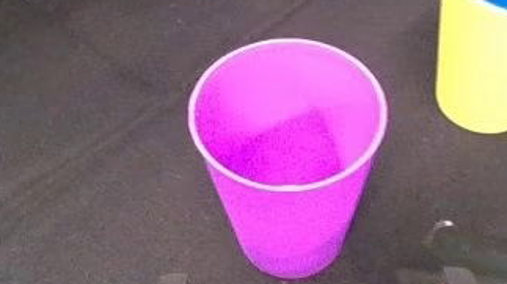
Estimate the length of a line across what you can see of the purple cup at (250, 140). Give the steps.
Real size ≈ 5.9 cm
Edge pixels: (189, 118), (363, 183)
Apparent size = √((363 - 189)² + (183 - 118)²) = 186 px
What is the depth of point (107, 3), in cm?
36.5
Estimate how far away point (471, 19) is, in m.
0.24
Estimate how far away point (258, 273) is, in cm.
25.0
